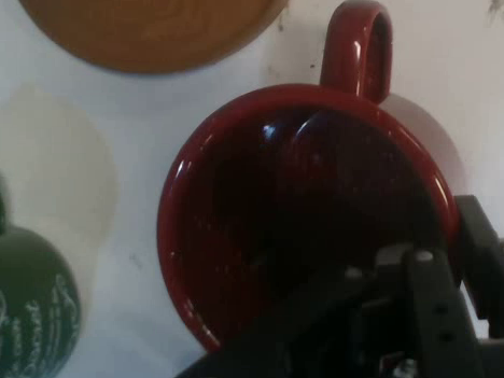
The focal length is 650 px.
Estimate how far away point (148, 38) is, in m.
0.295
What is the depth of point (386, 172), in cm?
22.9
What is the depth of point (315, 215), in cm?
23.8
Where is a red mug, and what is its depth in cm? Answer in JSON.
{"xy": [299, 178], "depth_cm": 23.8}
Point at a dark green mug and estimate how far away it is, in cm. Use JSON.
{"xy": [31, 310], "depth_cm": 26.4}
